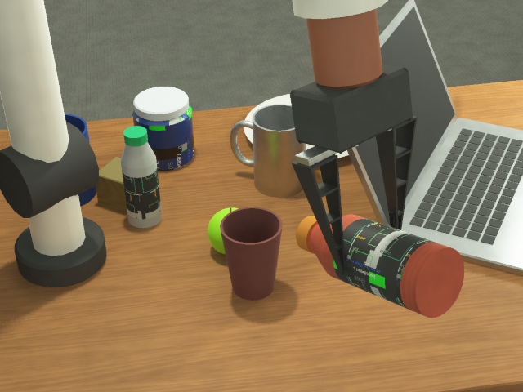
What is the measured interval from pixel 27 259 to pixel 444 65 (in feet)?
7.913

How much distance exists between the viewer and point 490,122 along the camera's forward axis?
1469 millimetres

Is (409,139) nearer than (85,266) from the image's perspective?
Yes

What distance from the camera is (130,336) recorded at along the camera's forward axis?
1095 mm

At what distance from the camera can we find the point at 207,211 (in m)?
1.294

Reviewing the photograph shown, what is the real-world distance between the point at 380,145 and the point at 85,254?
55.4cm

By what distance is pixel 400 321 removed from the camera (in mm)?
1107

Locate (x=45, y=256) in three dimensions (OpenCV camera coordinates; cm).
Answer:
(-26.8, 7.5, 116.6)

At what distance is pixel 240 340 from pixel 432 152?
0.455 metres

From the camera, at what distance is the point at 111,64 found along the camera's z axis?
3.387 metres

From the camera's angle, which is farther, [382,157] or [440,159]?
[440,159]

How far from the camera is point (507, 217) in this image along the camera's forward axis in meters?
1.248

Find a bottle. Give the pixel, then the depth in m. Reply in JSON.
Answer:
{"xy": [391, 264], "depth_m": 0.685}

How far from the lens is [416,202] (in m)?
1.281

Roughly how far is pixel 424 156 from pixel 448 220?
132 mm

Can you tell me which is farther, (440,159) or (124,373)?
(440,159)

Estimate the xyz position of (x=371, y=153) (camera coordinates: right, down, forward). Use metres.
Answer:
(0.142, -0.054, 1.211)

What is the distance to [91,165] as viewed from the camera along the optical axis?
112.4 centimetres
